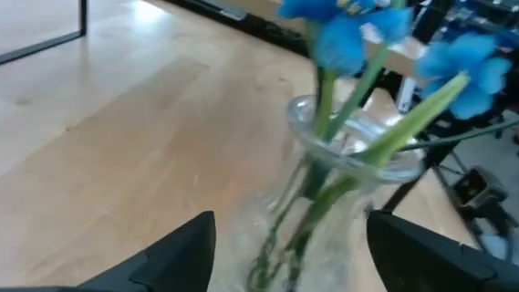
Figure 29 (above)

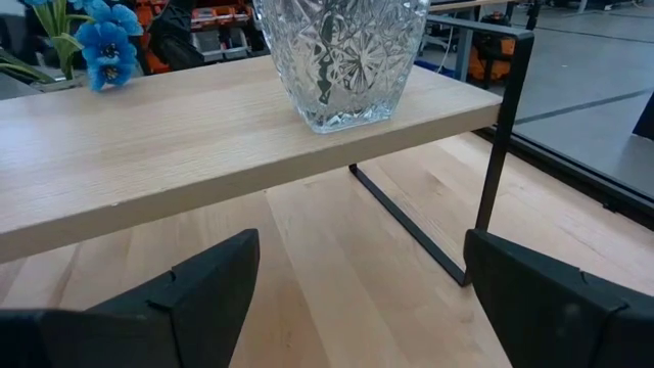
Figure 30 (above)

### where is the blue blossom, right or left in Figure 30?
left

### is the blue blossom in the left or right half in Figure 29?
right

